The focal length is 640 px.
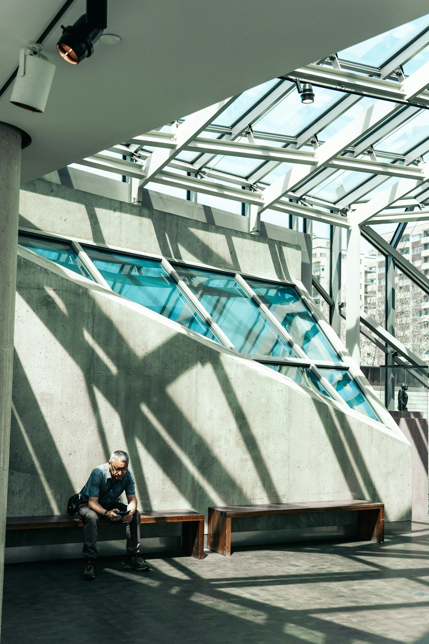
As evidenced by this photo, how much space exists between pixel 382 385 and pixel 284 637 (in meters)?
7.72

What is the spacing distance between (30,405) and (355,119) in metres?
6.75

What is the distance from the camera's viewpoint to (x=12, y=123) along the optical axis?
411 centimetres

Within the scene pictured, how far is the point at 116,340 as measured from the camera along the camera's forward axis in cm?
764

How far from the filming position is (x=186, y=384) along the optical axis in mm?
8055

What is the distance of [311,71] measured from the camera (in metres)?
8.70

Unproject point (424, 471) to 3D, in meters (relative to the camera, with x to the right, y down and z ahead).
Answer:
(3.60, 2.56, 11.03)

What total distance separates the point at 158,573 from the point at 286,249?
6.99 meters

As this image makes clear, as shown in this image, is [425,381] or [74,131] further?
[425,381]

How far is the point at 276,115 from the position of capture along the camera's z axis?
1055cm

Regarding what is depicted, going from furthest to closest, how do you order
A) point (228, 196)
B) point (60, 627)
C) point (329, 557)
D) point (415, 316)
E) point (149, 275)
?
point (415, 316) → point (228, 196) → point (149, 275) → point (329, 557) → point (60, 627)

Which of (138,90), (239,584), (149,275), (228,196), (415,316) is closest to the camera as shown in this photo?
(138,90)

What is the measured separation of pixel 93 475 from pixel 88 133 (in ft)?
11.9

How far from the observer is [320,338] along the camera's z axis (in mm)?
11383

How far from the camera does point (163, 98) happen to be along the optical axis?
3900 mm

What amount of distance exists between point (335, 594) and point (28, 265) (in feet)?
15.3

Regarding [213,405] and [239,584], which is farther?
[213,405]

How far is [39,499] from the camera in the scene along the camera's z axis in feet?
22.9

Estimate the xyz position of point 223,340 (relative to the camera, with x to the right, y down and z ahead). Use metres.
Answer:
(0.13, 0.26, 9.26)

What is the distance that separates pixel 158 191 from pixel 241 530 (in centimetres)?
584

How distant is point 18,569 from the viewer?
650 cm

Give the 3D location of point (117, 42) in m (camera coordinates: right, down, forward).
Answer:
(-0.49, -1.41, 3.24)

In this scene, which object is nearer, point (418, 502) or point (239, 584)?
point (239, 584)
